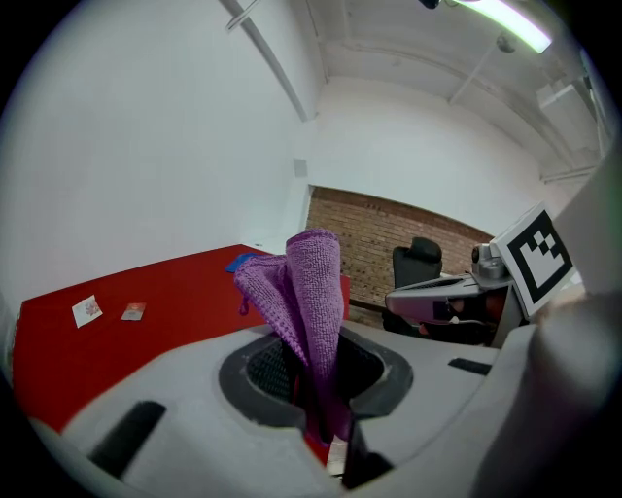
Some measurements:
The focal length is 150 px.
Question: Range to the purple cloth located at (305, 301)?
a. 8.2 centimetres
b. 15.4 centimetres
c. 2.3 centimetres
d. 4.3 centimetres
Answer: a.

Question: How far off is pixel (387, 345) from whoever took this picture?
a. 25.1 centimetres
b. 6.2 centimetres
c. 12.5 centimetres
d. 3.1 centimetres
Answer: b.

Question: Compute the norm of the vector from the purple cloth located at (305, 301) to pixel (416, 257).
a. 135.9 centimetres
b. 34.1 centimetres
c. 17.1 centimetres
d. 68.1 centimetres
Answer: a.

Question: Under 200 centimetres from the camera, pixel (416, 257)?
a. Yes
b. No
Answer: a.

